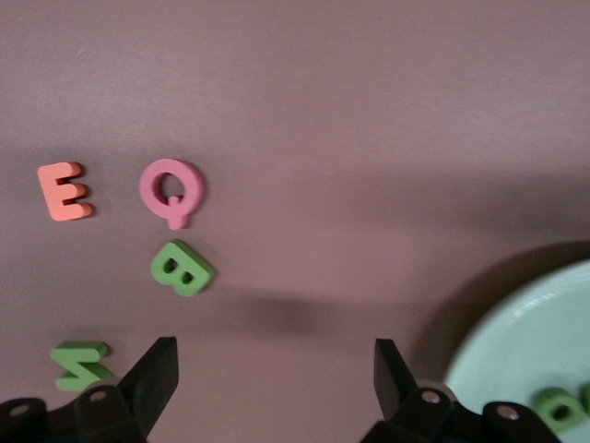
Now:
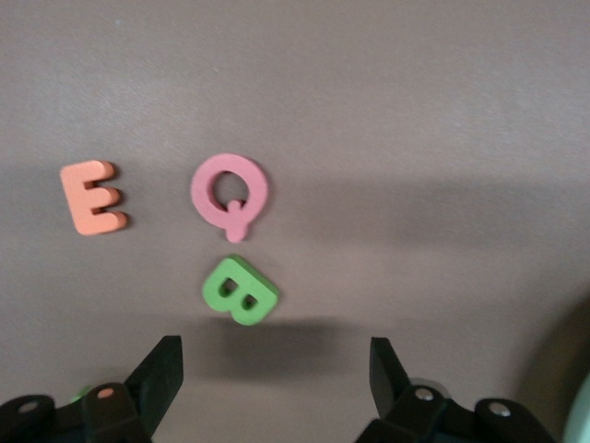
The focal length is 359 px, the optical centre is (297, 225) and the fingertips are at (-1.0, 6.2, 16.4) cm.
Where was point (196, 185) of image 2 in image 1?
[143, 183]
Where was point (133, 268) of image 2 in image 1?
[97, 248]
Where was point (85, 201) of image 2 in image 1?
[57, 194]
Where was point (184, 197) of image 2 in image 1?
[137, 192]
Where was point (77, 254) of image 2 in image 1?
[53, 236]
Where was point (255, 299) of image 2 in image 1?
[191, 276]
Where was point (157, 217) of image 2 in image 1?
[115, 207]
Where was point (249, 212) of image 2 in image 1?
[185, 206]
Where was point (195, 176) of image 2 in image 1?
[143, 176]
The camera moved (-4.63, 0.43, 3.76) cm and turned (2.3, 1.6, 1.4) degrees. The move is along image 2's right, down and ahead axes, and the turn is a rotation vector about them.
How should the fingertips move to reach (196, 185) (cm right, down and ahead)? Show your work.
In image 1: (143, 183)
Lens distortion: small
Corrected for the turn = (143, 183) rotated by (-2.3, -1.6, -1.4) degrees = (131, 201)
Parallax in x = 131 − 196 = -65 px
Pixels from centre = 131 − 297 = -166 px
Depth = (focal length × move right − pixels from centre × move ahead) ÷ parallax = (359 × (-4.63) − (-166) × 3.76) ÷ (-65) = (-1662.17 − (-624.16)) ÷ (-65) = -1038.01 ÷ (-65) = 16.0 cm
Right of the camera = (x − centre x) × depth ÷ focal length = (196 − 297) × 16.0 ÷ 359 = -4.5 cm
Down from the camera = (y − centre y) × depth ÷ focal length = (185 − 225) × 16.0 ÷ 359 = -1.8 cm
From the fingertips = (right, down, depth) − fingertips = (-4.5, -1.8, 16.0) − (-1.0, 6.2, 16.4) = (-3.5, -8.0, -0.4) cm
Is that point where the fingertips would close? no
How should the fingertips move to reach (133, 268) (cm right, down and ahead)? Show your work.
In image 1: (97, 248)
Lens distortion: small
Corrected for the turn = (97, 248) rotated by (-2.3, -1.6, -1.4) degrees = (84, 268)
Parallax in x = 84 − 133 = -49 px
Pixels from centre = 84 − 297 = -213 px
Depth = (focal length × move right − pixels from centre × move ahead) ÷ parallax = (359 × (-4.63) − (-213) × 3.76) ÷ (-49) = (-1662.17 − (-800.88)) ÷ (-49) = -861.29 ÷ (-49) = 17.6 cm
Right of the camera = (x − centre x) × depth ÷ focal length = (133 − 297) × 17.6 ÷ 359 = -8.0 cm
Down from the camera = (y − centre y) × depth ÷ focal length = (268 − 225) × 17.6 ÷ 359 = 2.1 cm
From the fingertips = (right, down, depth) − fingertips = (-8.0, 2.1, 17.6) − (-1.0, 6.2, 16.4) = (-7.0, -4.1, 1.2) cm
Is that point where the fingertips would close? no
